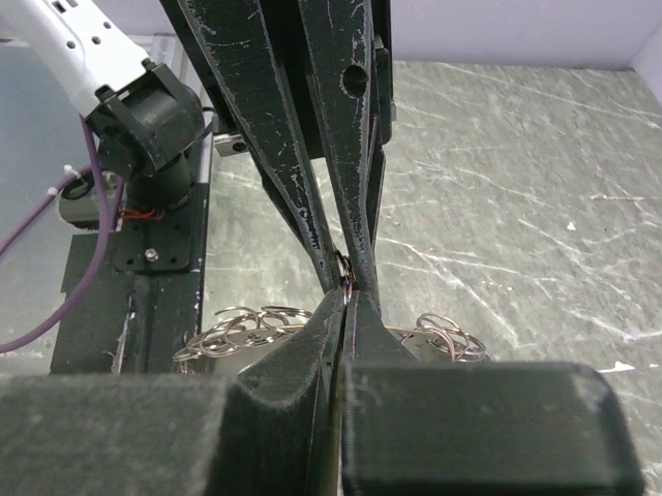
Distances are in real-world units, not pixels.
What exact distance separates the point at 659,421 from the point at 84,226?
1.990 ft

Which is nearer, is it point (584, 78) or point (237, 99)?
point (237, 99)

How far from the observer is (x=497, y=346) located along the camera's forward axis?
442mm

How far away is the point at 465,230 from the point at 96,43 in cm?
40.2

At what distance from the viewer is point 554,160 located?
598 mm

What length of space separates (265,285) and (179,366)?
10.9cm

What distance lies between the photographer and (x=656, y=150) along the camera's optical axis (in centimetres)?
62.8

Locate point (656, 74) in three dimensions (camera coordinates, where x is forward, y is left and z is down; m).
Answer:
(0.711, -0.552, -0.295)

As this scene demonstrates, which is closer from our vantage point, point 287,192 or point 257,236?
point 287,192

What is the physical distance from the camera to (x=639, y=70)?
74.3 centimetres

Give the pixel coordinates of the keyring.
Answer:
[243, 333]

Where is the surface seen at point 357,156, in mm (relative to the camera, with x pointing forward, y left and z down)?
(141, -9, -29)

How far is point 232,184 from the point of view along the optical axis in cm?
53.0

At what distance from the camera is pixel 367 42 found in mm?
131

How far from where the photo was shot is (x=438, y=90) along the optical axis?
2.156 ft

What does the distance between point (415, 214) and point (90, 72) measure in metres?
0.34

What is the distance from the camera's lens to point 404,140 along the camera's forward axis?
0.59 m
